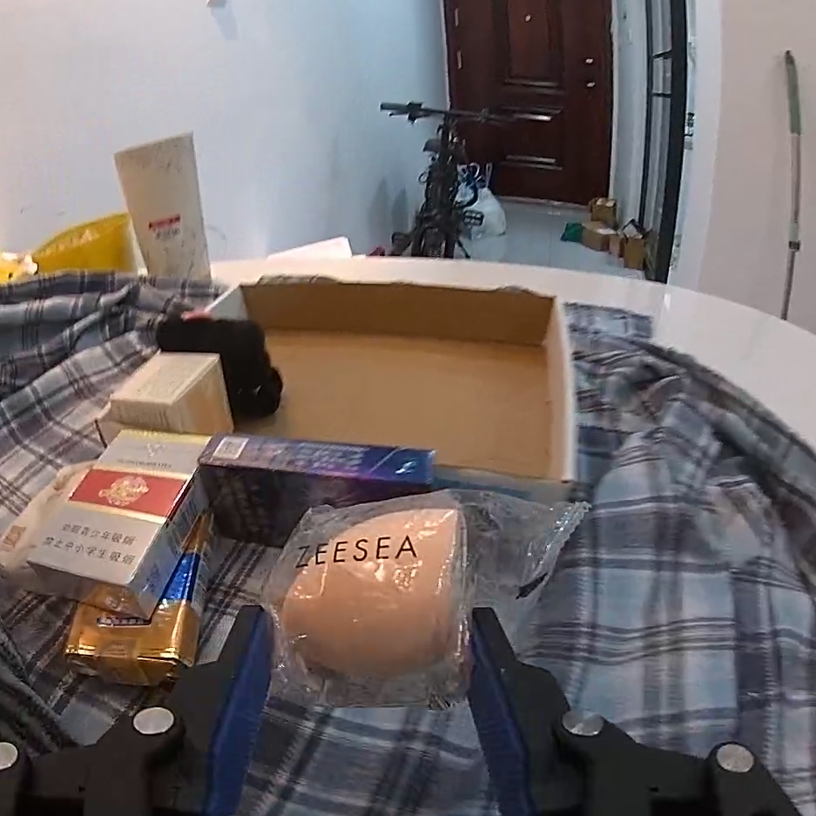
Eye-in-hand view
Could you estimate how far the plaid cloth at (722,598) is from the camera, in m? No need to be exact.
0.19 m
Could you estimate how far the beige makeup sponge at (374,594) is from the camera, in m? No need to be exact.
0.12 m
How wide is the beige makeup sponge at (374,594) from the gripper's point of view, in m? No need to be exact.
0.04 m
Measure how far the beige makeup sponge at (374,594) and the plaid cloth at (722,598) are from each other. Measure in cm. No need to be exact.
17 cm
